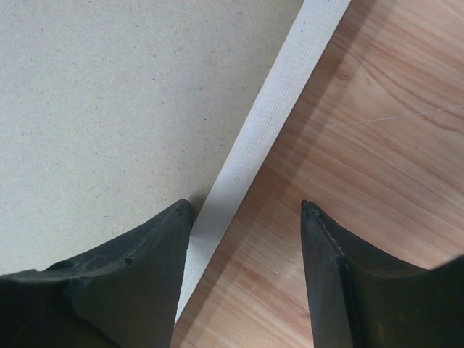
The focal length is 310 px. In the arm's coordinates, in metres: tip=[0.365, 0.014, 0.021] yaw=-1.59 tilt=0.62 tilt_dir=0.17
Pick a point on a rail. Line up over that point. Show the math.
Rail: at (270, 109)
Going straight down, the gripper lands at: (245, 203)
Offset right in the image ≈ 0.012 m
Offset up in the image ≈ 0.047 m
Image right, in the arm's axes = (cos(yaw), sin(yaw)) = (cos(-1.59), sin(-1.59)) = (-0.019, -1.000)
Image up, in the arm's axes = (-sin(yaw), cos(yaw)) = (1.000, -0.019)
Move = offset right * image right + offset up * image up = 0.012 * (-0.019, -1.000) + 0.047 * (1.000, -0.019) = (0.047, -0.013) m
Goal = tip + move = (0.365, 0.014) + (0.047, -0.013) = (0.412, 0.001) m
Distance to move = sqrt(0.047^2 + (-0.013)^2) = 0.049 m
Lined up before moving (within 0.02 m)? 0.049 >= 0.02, so no
